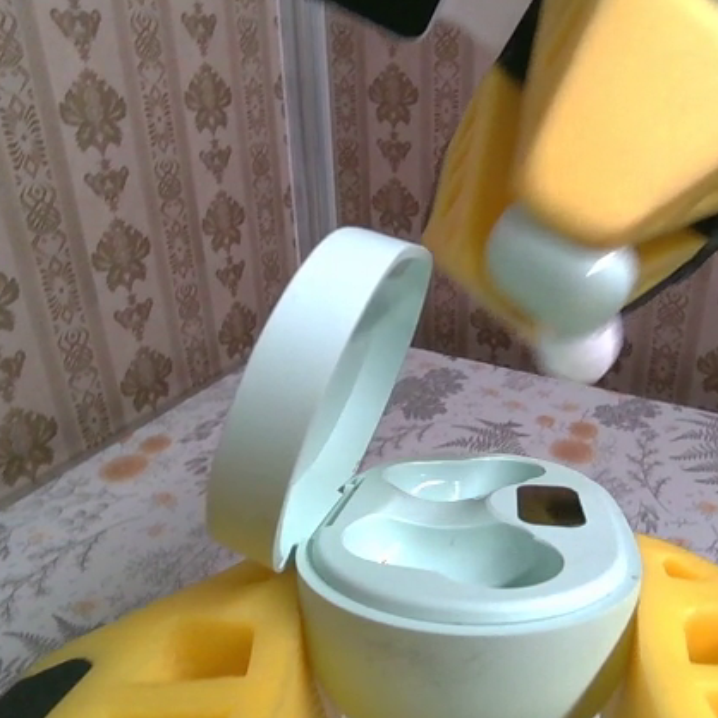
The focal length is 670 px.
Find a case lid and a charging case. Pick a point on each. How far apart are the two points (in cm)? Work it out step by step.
Case lid: pixel (323, 366), depth ≈ 6.1 cm
Charging case: pixel (411, 581), depth ≈ 6.4 cm
Offset across the image ≈ 2.2 cm
Depth offset = 6.4 − 6.1 = 0.3 cm
Straight-line distance = √(offset across the image² + depth offset²) = √(2.2² + 0.3²) = 2.2 cm
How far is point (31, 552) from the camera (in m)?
0.503
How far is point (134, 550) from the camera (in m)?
0.506
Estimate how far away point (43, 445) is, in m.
0.614
